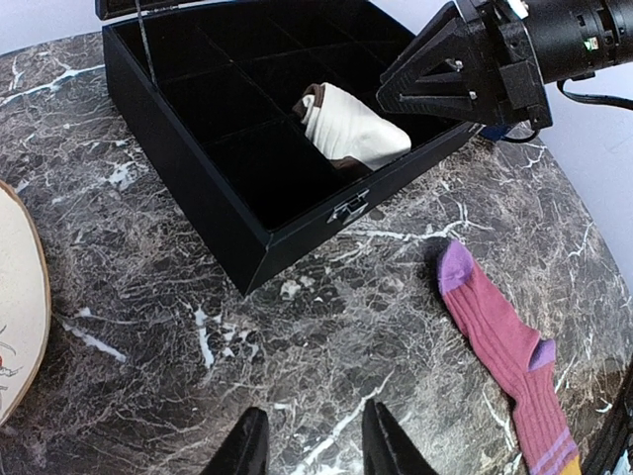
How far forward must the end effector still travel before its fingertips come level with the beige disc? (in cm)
7.1 cm in the pointing direction.
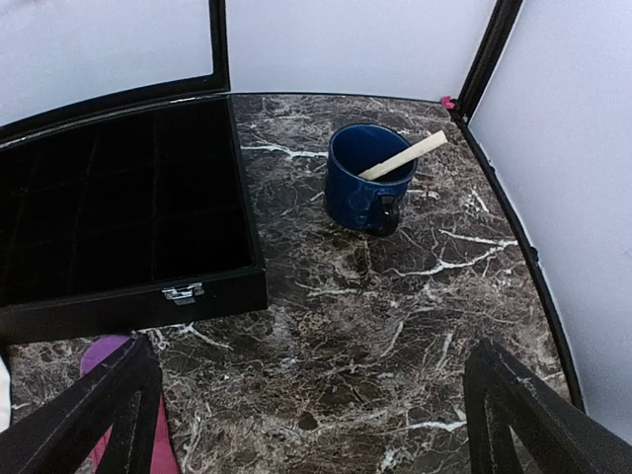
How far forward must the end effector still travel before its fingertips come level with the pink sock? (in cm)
2.7 cm in the pointing direction.
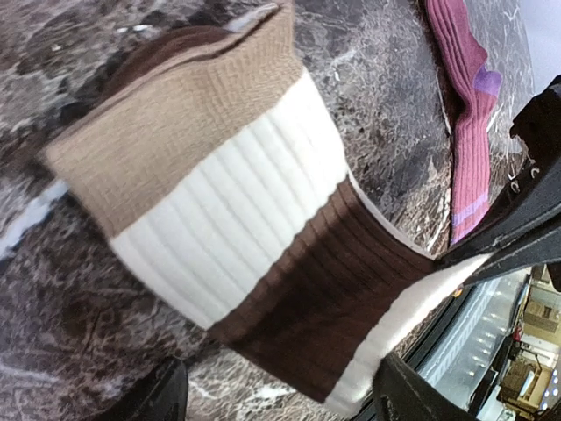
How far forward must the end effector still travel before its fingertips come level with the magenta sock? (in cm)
14.6 cm in the pointing direction.
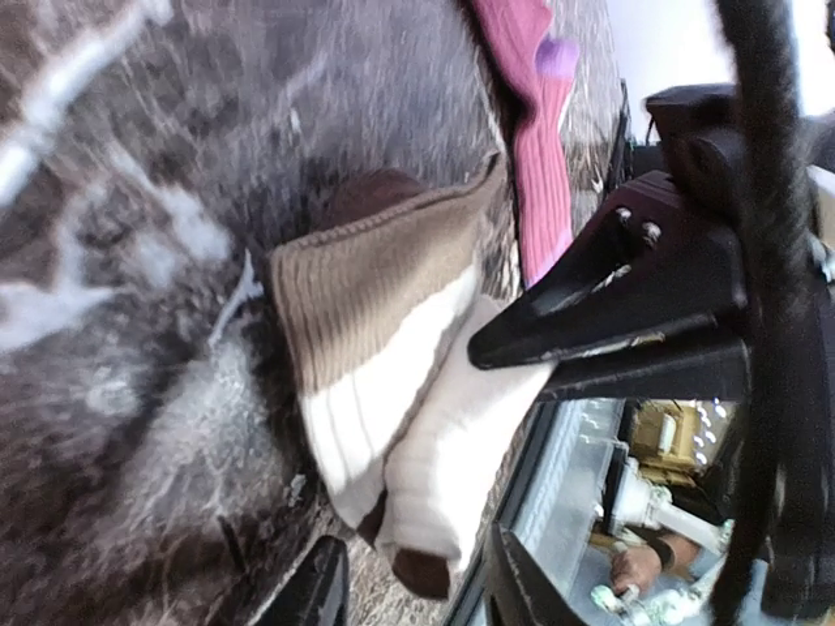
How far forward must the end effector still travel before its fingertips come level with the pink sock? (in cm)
15.4 cm in the pointing direction.
